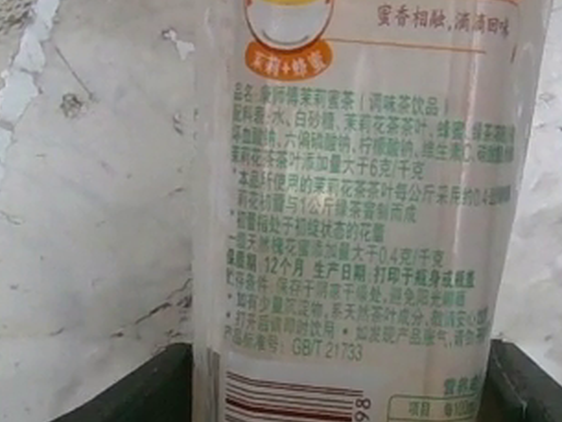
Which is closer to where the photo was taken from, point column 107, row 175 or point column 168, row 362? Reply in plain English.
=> Point column 168, row 362 is nearer.
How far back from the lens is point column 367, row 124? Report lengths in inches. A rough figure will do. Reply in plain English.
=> 4 in from the camera.
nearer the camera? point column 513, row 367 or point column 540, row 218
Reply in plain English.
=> The closer one is point column 513, row 367.
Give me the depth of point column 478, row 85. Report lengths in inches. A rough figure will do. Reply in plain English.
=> Point column 478, row 85 sits about 4 in away.
